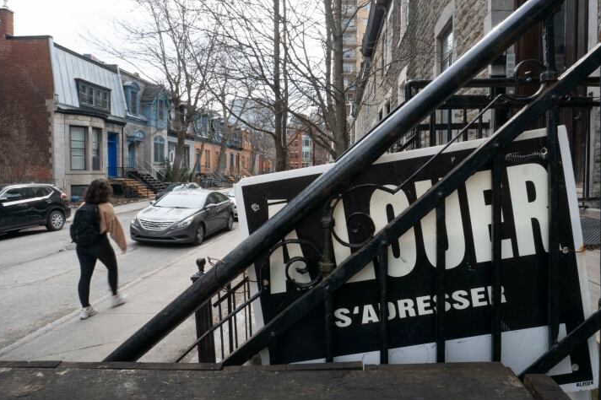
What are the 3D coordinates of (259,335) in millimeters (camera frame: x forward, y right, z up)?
(1484, -141, -467)

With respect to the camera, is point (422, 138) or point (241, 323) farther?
point (422, 138)

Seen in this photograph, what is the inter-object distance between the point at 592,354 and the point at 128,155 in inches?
1403

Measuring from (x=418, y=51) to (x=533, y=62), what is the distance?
327 inches

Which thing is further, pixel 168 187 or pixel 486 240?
pixel 168 187

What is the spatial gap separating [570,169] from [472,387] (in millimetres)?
810

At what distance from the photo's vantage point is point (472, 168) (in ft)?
4.64

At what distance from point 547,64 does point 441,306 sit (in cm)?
89

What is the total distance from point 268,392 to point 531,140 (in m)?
1.20

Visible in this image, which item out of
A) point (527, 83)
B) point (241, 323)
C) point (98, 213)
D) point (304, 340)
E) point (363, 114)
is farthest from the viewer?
point (363, 114)

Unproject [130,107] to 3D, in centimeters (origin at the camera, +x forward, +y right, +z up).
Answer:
(3341, -1315, 716)

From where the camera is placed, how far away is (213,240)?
14021 mm

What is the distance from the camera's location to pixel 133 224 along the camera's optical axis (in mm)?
12480

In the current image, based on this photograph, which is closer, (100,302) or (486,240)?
(486,240)

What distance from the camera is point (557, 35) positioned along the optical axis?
5.34 metres

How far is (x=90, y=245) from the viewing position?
6.48m

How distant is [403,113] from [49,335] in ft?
19.0

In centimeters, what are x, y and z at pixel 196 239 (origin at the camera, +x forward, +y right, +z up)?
(1278, -309, -116)

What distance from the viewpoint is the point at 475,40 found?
623 centimetres

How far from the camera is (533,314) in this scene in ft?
4.82

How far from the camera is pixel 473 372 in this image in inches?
54.0

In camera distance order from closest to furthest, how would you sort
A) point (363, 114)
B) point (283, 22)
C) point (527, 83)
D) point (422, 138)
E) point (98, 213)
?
point (527, 83) → point (98, 213) → point (283, 22) → point (422, 138) → point (363, 114)

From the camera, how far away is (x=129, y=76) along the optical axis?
34.2 m
